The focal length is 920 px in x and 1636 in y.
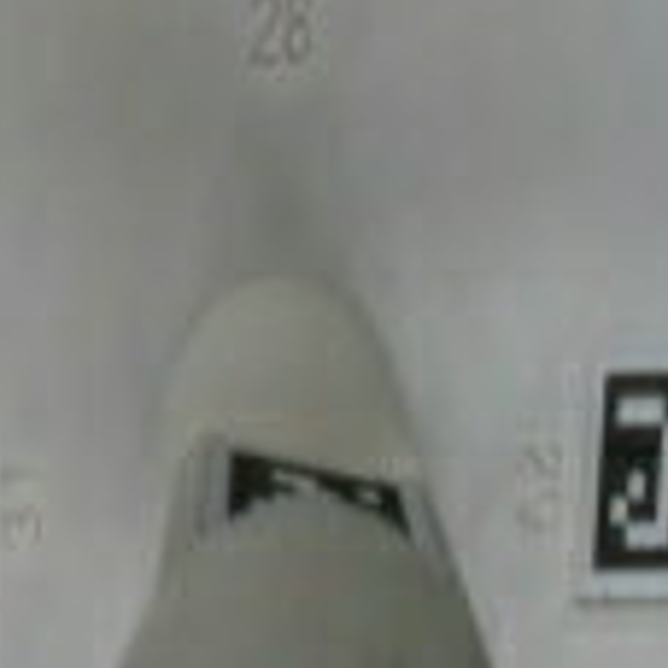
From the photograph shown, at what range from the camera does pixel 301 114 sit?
0.461 feet

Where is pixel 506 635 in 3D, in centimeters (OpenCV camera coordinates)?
(2.9, 2.9, 15.8)

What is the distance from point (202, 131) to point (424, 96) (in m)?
0.034

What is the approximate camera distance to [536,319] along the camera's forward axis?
0.491 feet

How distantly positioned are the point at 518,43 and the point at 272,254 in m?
0.041

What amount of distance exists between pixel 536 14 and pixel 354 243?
3.2cm

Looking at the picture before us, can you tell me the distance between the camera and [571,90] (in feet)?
0.474

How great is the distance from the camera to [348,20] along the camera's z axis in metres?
0.139

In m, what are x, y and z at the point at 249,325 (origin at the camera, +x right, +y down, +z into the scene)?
(-0.013, -0.001, 0.139)

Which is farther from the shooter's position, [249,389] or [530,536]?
[530,536]

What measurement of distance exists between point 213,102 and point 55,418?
0.124ft

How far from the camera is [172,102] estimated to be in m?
0.138

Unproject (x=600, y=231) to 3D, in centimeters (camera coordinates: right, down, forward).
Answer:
(4.1, -0.9, 14.8)

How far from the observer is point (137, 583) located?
0.486ft

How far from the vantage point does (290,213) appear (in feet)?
0.468

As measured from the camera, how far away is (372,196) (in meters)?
0.144

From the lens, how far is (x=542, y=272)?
148 millimetres

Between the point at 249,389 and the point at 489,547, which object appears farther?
the point at 489,547

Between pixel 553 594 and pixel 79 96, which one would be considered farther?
pixel 553 594
